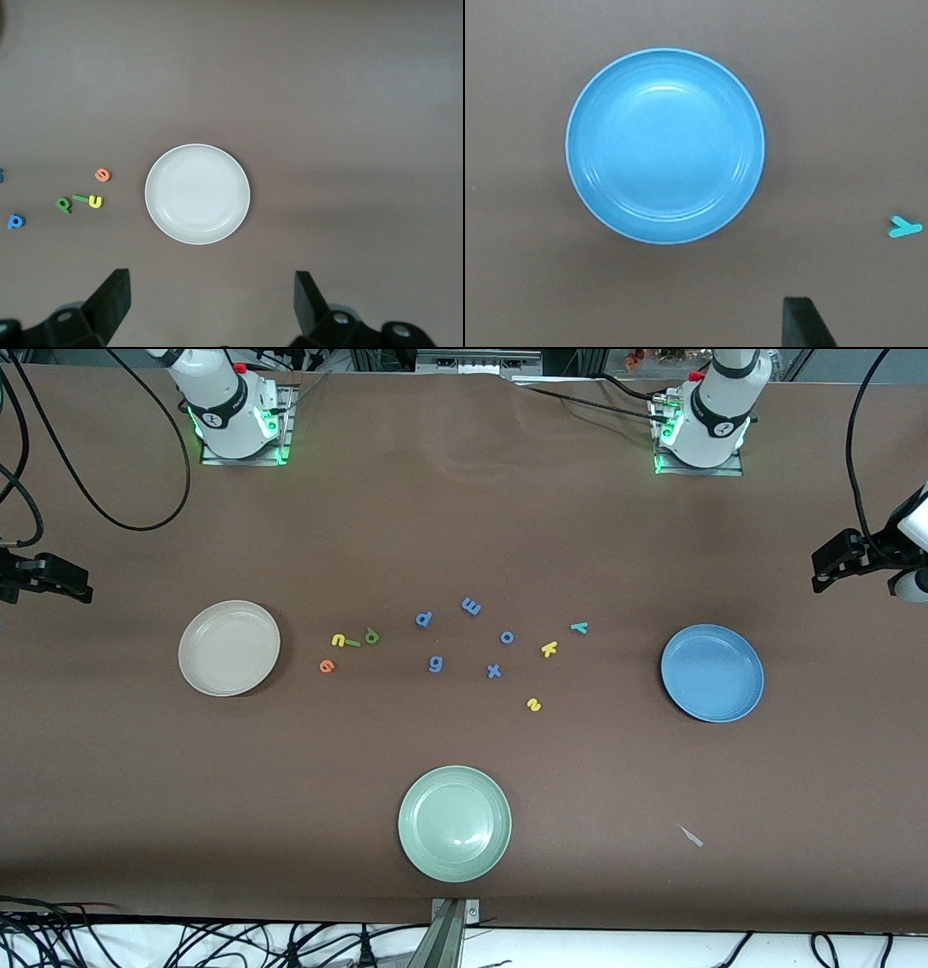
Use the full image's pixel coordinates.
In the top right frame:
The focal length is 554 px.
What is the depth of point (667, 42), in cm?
56.5
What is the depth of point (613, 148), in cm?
56.6
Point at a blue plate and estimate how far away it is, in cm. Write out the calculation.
Position in the image: (666, 144)
Edge pixels: (565, 146), (765, 146)
Size in the image = 765 - 565 = 200 px
Real size ≈ 19.7 cm
Depth = focal length * real size / size in the image = 554 * 19.7 / 200 = 54.6 cm
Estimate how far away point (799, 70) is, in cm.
56.4
